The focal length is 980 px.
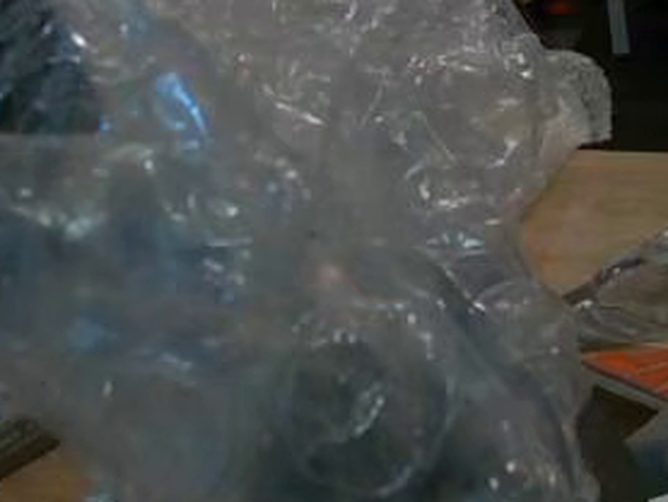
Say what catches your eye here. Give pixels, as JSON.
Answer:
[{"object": "crumpled bubble wrap", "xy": [261, 278]}]

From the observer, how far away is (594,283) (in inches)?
18.31

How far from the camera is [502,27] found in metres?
0.107

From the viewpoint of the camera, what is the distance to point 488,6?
111mm

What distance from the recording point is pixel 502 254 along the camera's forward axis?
0.082 meters
